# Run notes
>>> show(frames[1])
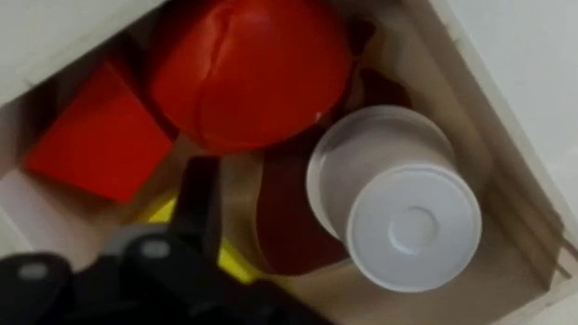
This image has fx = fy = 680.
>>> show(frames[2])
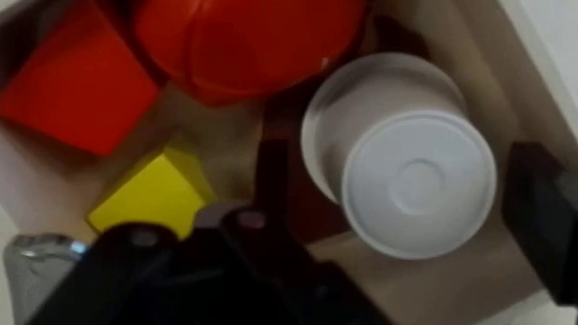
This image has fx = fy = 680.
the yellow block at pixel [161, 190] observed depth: 7.4 in
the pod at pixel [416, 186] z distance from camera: 6.2 in
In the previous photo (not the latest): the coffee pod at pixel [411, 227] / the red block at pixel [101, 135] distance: 3.5 in
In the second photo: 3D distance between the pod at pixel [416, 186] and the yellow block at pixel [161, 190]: 2.8 in
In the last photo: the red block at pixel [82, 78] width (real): 1.2 in
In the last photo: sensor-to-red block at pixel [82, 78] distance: 6.7 in
